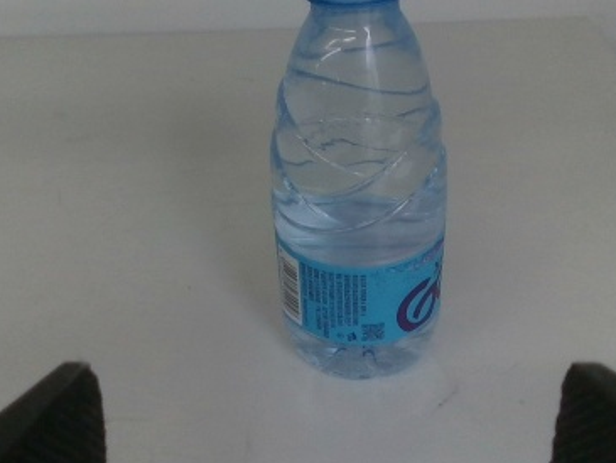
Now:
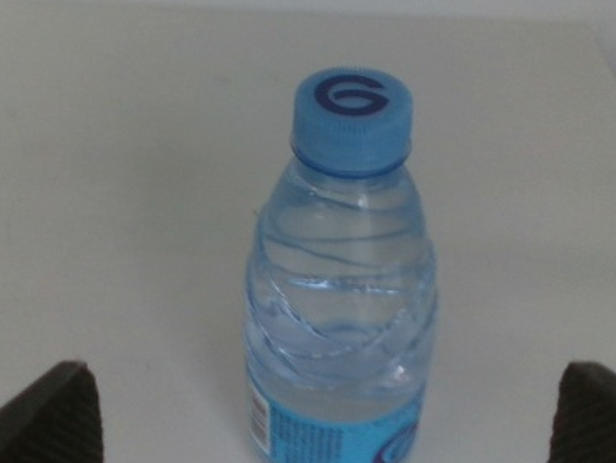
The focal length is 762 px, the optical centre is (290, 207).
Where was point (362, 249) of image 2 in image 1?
[369, 73]
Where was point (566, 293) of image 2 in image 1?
[577, 212]
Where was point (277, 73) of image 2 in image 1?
hidden
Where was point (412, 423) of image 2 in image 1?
[432, 281]
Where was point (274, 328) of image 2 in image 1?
[298, 179]
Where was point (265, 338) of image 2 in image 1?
[290, 192]
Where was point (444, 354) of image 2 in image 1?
[464, 262]
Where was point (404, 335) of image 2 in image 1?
[417, 167]
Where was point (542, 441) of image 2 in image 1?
[561, 323]
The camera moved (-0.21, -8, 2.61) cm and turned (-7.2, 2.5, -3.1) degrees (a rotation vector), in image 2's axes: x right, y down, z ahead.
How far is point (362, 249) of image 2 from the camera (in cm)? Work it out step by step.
Same point in image 1: (369, 73)
Lens distortion: small
With the camera's turn undone = (369, 73) rotated by (7.2, -2.5, 3.1) degrees = (347, -24)
Disparity in y = -24 - 249 = -273 px
Pixels from centre = -24 - 207 = -231 px
Depth = (focal length * move down - pixels from centre * move ahead) / disparity = (762 * (-8) - (-231) * 2.61) / (-273) = (-6096 - (-602.91)) / (-273) = -5493.09 / (-273) = 20.1 cm
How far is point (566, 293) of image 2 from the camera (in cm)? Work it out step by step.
Same point in image 1: (577, 212)
Lens distortion: small
With the camera's turn undone = (577, 212) rotated by (7.2, -2.5, 3.1) degrees = (543, 131)
Disparity in y = 131 - 293 = -162 px
Pixels from centre = 131 - 207 = -76 px
Depth = (focal length * move down - pixels from centre * move ahead) / disparity = (762 * (-8) - (-76) * 2.61) / (-162) = (-6096 - (-198.36)) / (-162) = -5897.64 / (-162) = 36.4 cm
